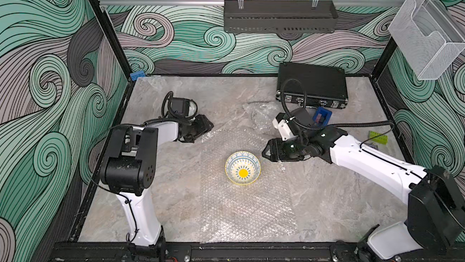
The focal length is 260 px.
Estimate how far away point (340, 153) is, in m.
0.568
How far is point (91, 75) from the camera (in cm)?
98.0
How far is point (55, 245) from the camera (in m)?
0.778
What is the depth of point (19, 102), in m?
0.660
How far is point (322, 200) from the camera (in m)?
0.862
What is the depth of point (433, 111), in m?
0.917
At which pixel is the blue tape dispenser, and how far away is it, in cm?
(321, 115), 100.7 cm
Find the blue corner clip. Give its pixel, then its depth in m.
(134, 76), 1.244 m
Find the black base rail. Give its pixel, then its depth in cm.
(67, 256), 75.2 cm
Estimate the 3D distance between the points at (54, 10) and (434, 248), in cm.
109.2
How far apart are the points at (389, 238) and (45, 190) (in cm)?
91.3
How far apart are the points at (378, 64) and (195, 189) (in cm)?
99.3
